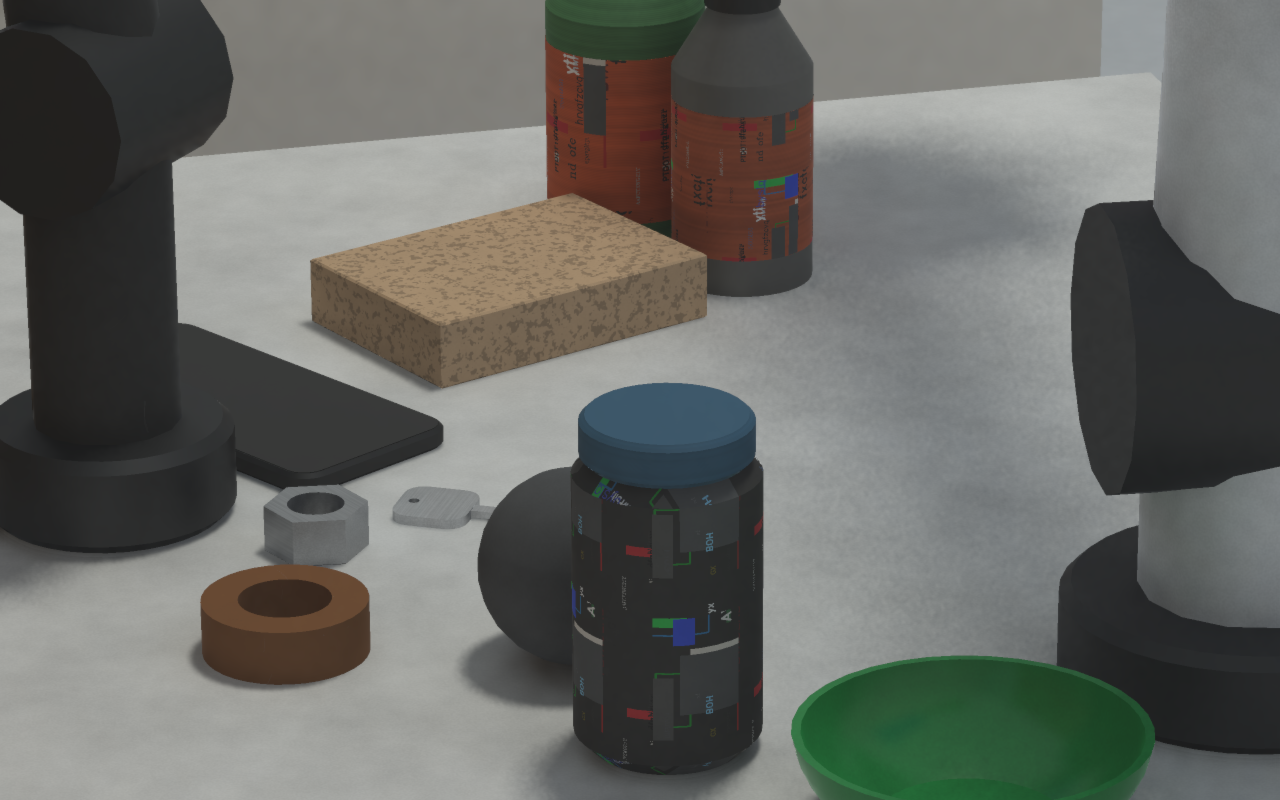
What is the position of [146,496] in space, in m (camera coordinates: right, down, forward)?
(-0.174, 0.034, 1.977)

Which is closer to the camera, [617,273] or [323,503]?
[323,503]

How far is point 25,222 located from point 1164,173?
423 mm

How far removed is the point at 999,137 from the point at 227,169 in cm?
32.8

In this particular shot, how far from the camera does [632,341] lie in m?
2.17

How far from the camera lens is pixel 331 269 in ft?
7.13

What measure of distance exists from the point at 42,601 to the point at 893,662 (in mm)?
319

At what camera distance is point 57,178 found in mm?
1938

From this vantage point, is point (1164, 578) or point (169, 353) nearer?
point (1164, 578)

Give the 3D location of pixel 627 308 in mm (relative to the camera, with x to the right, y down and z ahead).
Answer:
(-5, -35, 2172)

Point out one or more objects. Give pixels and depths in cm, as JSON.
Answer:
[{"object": "key", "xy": [439, 508], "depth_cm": 201.3}, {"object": "jar", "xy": [667, 578], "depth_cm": 178.4}]

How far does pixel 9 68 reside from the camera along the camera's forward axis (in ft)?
6.34

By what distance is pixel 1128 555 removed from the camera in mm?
1892

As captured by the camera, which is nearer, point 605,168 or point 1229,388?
point 1229,388

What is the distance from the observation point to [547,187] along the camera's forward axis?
227.6 centimetres

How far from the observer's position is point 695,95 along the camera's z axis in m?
2.19

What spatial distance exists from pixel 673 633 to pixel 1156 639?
0.530 feet

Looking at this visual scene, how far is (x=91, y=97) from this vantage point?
6.299ft
